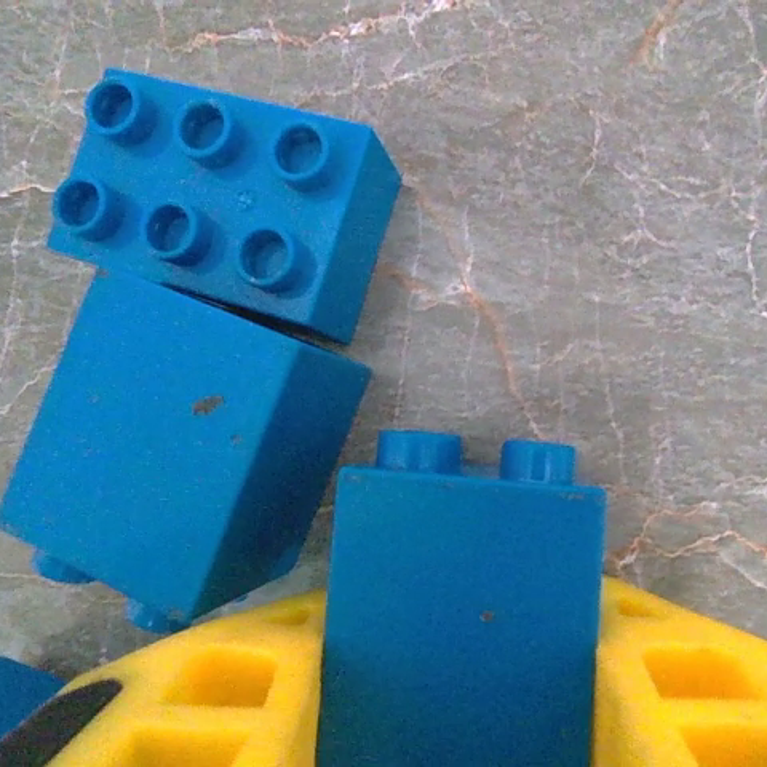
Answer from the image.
Do you know how wide the blue six-stud lego seen at (222, 192) is? Answer: Roughly 30 mm
What's the camera depth reading for the blue cube seen at (182, 462)? Answer: Roughly 79 mm
Along its longest axis, how long is the blue six-stud lego seen at (222, 192)? Answer: Roughly 50 mm
please estimate depth for the blue six-stud lego seen at (222, 192) Answer: Roughly 94 mm
